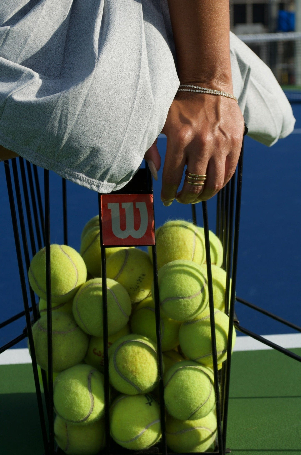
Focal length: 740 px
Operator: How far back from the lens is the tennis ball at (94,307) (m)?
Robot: Close to 0.836 m.
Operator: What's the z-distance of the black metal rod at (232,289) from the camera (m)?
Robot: Close to 0.831 m.
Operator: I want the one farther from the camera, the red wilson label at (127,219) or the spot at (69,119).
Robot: I'd go with the red wilson label at (127,219).
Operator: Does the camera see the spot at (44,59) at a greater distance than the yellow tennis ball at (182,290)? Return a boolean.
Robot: False
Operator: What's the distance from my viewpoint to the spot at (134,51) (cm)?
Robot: 69.2 cm.
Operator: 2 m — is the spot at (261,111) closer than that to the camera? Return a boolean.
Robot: True
